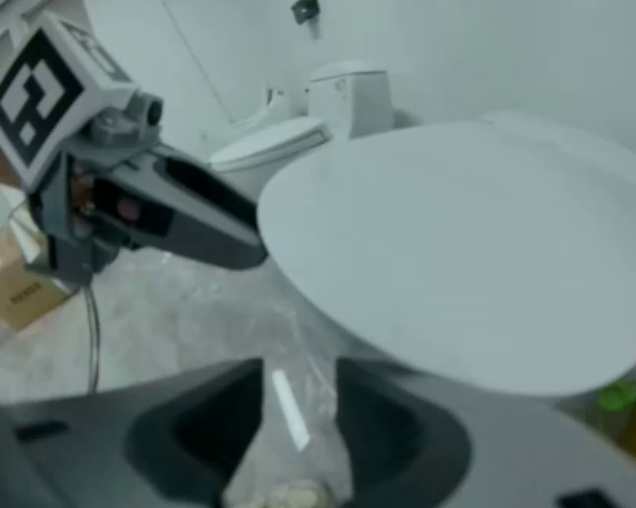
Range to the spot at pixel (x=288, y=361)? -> ~0.61 metres
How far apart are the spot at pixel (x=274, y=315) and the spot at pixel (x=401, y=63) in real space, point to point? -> ~1.11 metres
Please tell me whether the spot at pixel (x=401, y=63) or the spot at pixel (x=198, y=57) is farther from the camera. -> The spot at pixel (x=198, y=57)
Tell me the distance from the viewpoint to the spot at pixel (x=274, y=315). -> ~0.73 metres
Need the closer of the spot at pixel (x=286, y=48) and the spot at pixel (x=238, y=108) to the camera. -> The spot at pixel (x=286, y=48)
